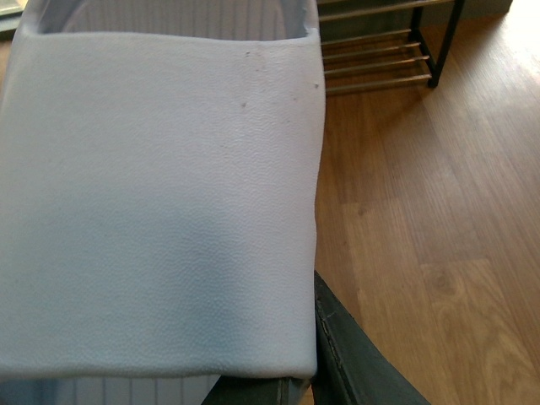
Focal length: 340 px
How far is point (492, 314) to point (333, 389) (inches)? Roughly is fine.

20

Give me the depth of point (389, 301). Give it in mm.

493

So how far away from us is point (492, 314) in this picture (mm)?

462

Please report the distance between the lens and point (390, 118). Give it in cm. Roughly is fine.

67

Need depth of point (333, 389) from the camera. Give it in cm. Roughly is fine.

6

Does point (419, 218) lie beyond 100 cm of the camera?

No

